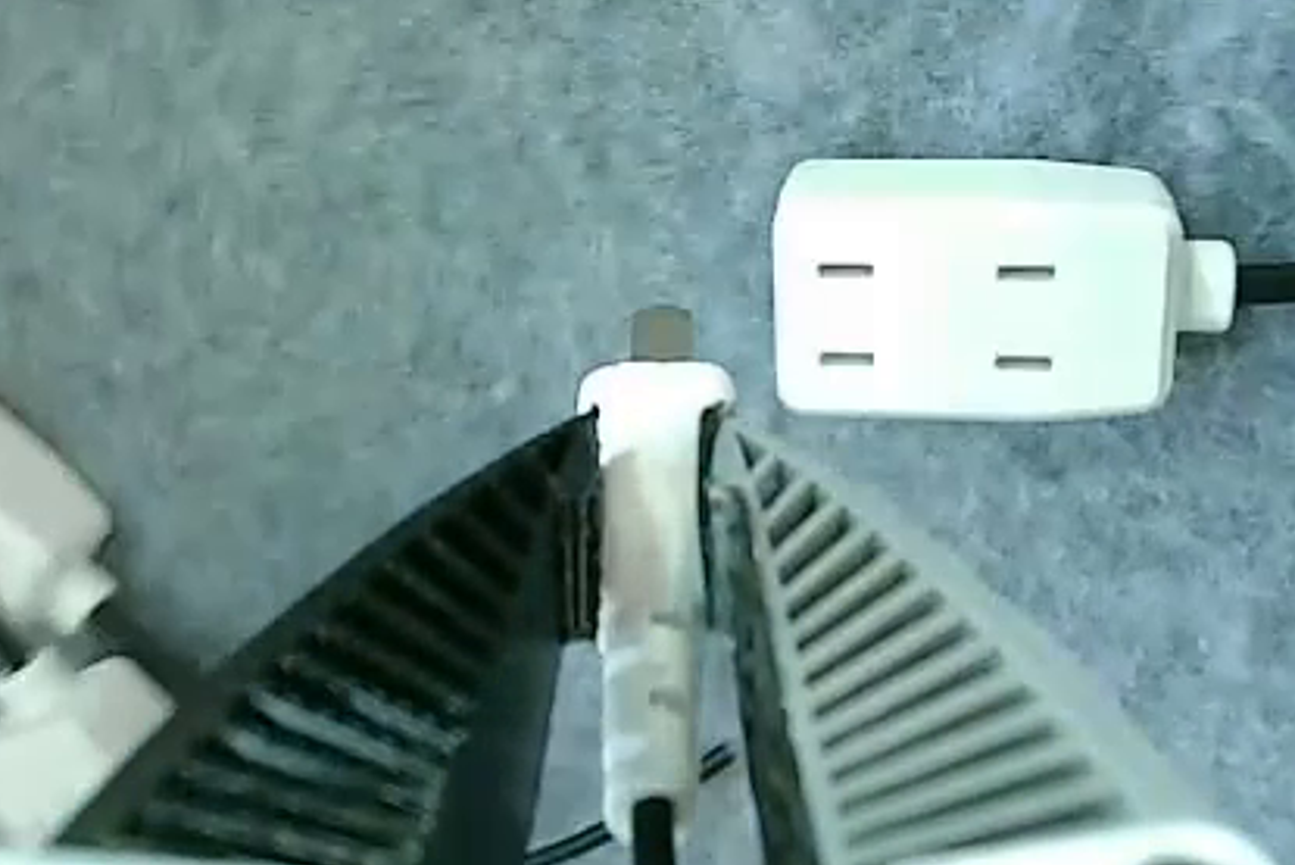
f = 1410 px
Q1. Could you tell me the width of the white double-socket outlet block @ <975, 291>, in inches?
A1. 1.4

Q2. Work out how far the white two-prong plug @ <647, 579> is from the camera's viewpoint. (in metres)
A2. 0.132

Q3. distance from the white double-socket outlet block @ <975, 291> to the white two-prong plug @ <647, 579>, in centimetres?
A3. 6.3

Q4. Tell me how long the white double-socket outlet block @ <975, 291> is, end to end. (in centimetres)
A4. 5.7

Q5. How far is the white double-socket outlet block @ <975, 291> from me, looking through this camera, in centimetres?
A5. 17.4

